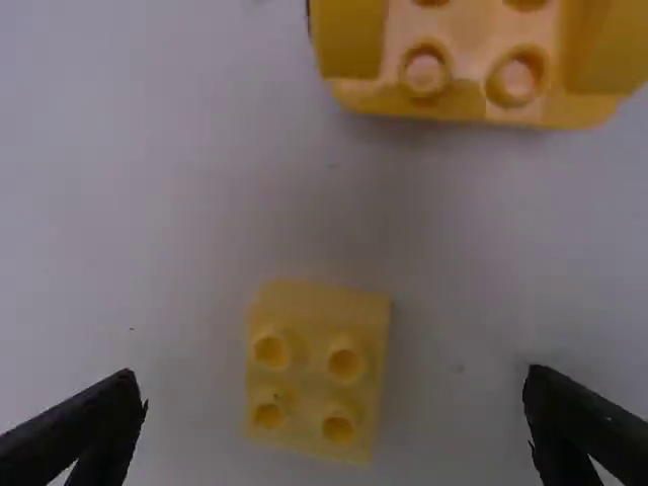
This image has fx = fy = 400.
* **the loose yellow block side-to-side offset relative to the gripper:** 0.3 centimeters left.
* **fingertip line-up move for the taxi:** 2.4 centimeters right, 6.5 centimeters up.
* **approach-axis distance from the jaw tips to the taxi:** 0.5 centimeters.
